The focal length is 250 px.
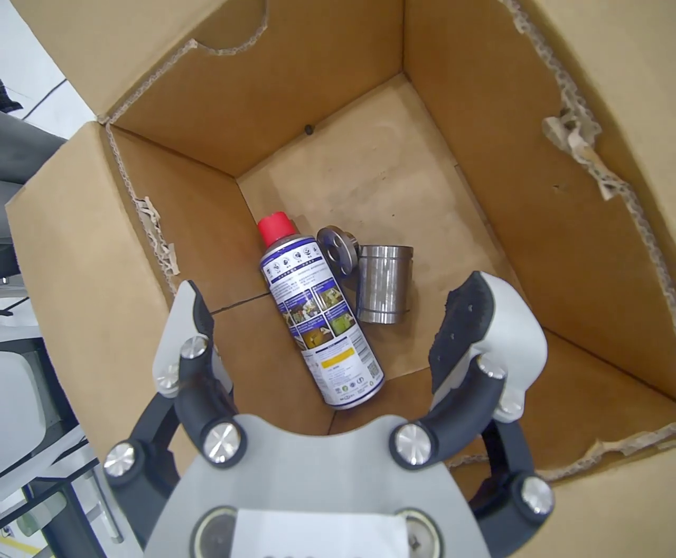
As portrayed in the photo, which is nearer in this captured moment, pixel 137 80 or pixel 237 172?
pixel 137 80

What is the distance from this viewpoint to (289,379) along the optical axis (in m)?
0.218

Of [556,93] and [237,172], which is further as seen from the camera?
[237,172]

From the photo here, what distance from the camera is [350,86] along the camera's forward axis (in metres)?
0.237

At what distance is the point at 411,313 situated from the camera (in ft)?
0.871

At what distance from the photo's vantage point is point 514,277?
0.782ft

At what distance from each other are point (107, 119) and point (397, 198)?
0.798 ft

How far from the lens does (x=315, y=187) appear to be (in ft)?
0.917

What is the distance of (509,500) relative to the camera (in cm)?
5.6

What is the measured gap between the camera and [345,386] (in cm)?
22.3

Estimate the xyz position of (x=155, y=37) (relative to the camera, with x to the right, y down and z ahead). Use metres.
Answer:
(-0.103, -0.139, 0.135)

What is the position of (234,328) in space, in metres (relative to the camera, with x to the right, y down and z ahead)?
(-0.072, 0.042, 0.188)

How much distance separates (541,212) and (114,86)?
0.936ft

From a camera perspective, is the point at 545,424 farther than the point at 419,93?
No

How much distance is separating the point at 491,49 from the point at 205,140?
0.719 feet

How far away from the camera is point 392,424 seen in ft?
0.200

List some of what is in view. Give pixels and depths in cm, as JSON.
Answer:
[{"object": "spray can", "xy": [317, 312], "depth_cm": 22.5}, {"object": "metal flanged cylinder", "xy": [381, 288], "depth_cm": 22.5}]

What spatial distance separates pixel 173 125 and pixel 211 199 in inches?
2.61
